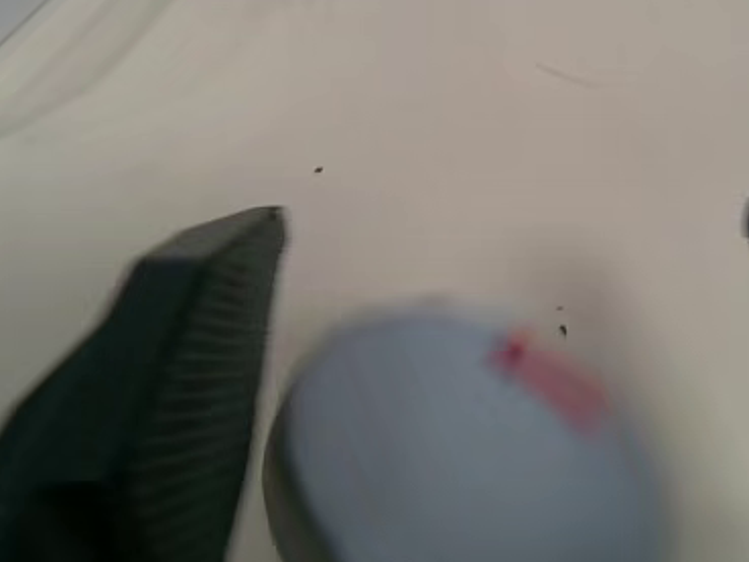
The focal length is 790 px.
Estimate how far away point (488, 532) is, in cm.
8.4
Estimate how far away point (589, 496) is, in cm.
8.9
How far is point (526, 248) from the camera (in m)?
0.132
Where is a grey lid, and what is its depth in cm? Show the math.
Pixel: (465, 504)
Edges: (264, 488), (662, 488)
Apparent size = 662 - 264 = 398 px
Actual size ≈ 4.6 cm
Distance from the camera = focal length * actual size / apparent size = 790 * 4.6 / 398 = 9.1 cm
